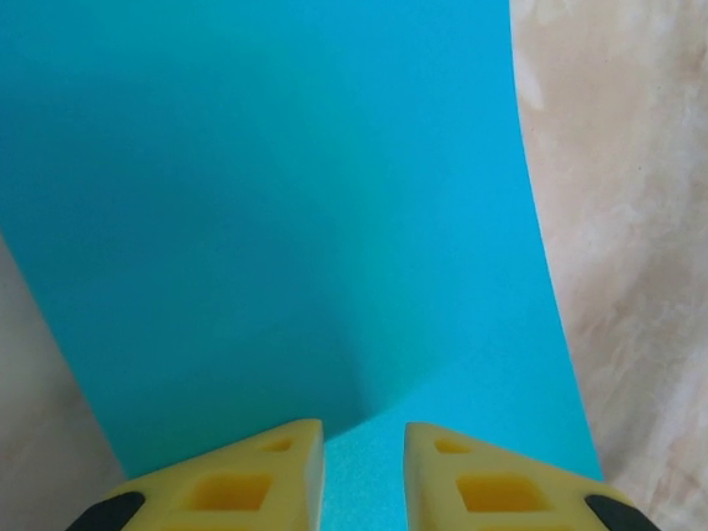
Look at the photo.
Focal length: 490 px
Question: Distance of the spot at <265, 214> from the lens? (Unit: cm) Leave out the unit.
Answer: 7.9

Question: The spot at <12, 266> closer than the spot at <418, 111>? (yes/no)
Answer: yes

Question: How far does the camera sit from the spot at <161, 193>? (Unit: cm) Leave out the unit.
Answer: 6.9

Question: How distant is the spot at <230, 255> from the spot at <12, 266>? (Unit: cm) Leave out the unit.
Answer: 2.8

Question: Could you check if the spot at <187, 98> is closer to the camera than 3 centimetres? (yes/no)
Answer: no

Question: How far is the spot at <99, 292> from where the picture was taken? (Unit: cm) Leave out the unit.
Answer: 6.7

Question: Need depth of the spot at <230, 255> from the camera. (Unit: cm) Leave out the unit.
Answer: 7.7

